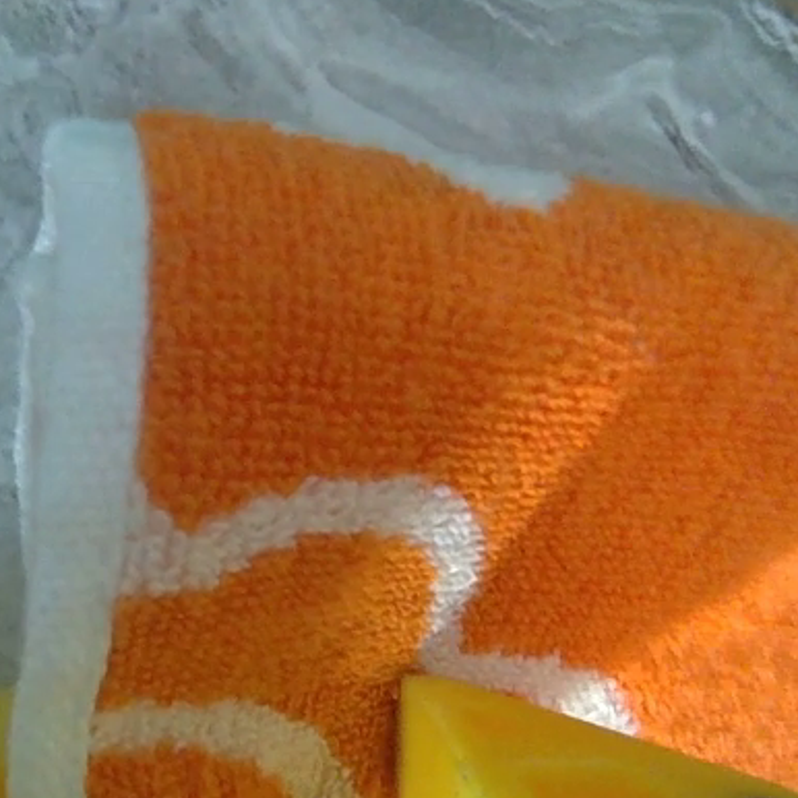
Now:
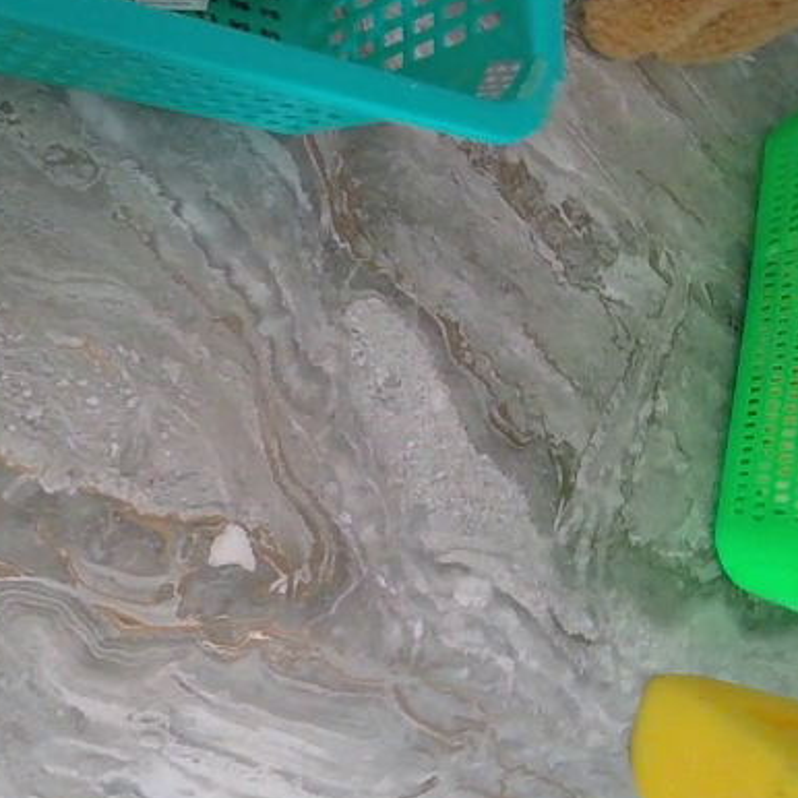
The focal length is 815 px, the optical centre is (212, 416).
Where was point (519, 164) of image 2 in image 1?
out of view
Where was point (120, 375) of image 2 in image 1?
out of view
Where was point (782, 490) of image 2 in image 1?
out of view
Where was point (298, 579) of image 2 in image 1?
out of view
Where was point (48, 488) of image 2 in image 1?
out of view
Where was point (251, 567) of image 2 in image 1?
out of view
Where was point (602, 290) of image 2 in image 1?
out of view
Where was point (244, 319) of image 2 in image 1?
out of view
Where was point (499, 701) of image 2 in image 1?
out of view
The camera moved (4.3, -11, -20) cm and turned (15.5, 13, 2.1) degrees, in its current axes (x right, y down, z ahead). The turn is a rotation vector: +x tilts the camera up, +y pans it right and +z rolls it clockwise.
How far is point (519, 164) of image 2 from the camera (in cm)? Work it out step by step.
Same point in image 1: out of view, so can't triangulate
Depth ~ 41.4 cm
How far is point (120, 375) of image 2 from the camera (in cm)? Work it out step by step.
Same point in image 1: out of view, so can't triangulate
Depth ~ 30.7 cm
